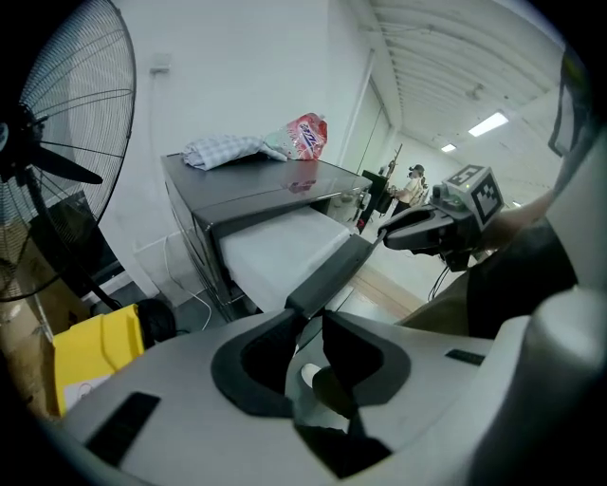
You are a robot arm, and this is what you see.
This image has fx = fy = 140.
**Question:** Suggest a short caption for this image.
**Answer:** Gripper in front of a metallic cabinet

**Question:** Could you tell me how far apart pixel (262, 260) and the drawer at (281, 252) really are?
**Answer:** Approx. 2.1 cm.

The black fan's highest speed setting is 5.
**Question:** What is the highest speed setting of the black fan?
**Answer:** 5

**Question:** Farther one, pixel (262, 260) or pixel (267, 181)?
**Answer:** Pixel (267, 181).

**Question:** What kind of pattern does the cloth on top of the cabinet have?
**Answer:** Checkered

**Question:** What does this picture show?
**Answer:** A wide-angle view over a gripper shows a dark metallic cabinet with a cloth and a red-and-white bag on top, with a large fan to the left and a person in the background.

